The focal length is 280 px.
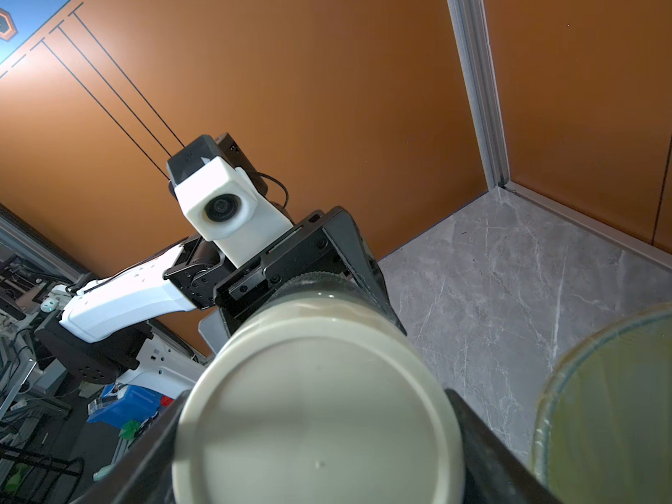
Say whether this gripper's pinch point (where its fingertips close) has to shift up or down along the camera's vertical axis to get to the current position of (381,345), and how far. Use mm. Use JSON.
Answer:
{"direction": "up", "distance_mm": 27}

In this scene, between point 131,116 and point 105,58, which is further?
point 131,116

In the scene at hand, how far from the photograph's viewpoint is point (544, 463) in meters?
0.190

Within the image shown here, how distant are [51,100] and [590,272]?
39.73 inches

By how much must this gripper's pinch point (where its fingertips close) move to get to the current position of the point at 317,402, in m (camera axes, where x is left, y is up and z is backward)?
(0.000, 0.013, 0.023)

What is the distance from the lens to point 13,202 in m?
0.539

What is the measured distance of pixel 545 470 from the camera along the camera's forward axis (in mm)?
188

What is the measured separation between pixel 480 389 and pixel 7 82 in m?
0.943

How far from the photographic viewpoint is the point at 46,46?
1.445 ft

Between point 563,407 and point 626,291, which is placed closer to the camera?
point 563,407

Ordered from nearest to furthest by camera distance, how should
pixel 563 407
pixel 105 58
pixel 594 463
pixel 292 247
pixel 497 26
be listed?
pixel 292 247 < pixel 563 407 < pixel 594 463 < pixel 105 58 < pixel 497 26

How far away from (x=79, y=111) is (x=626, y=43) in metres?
0.879

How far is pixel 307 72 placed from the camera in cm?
56.4

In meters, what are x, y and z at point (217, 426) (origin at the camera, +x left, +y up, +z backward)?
(0.031, -0.043, -0.073)

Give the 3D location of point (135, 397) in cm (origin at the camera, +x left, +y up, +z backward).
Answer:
(55.6, -37.6, -75.5)

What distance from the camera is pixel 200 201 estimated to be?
0.137 meters

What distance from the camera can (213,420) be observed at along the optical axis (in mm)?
73

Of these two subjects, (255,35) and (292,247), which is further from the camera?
(255,35)

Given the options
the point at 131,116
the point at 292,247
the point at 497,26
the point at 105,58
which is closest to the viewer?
the point at 292,247

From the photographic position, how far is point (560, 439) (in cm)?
20.6

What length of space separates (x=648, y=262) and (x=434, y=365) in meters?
0.377

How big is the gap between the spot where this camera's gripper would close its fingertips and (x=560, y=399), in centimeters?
20.1

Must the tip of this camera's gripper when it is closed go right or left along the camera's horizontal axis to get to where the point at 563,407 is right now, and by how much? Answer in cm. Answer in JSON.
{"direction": "right", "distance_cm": 16.3}

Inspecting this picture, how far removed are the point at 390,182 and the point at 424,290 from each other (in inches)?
10.52

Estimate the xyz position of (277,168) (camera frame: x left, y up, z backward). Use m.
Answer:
(0.138, 0.181, -0.646)

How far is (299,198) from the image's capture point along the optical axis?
0.695 metres

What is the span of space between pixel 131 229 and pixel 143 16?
1.310 feet
